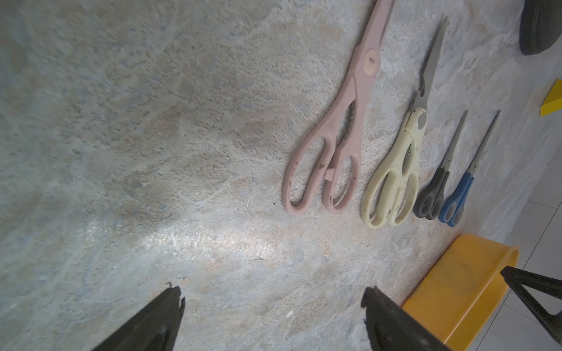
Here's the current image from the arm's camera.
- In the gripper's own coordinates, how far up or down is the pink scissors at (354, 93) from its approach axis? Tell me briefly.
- The gripper should go 7.8 centimetres up.
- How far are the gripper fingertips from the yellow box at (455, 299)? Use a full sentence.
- The separation between the fingertips and the yellow box at (455, 299) measures 34.8 centimetres.
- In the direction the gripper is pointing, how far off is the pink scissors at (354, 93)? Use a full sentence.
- The fingertips would draw level with the pink scissors at (354, 93) after a forward move of 10.1 centimetres.
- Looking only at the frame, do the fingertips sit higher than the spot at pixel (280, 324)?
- Yes.
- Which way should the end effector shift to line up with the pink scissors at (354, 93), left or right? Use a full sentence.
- Compared with the jaws, the pink scissors at (354, 93) is off to the right.
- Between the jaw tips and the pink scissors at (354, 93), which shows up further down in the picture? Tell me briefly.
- In the picture, the jaw tips appear further down.
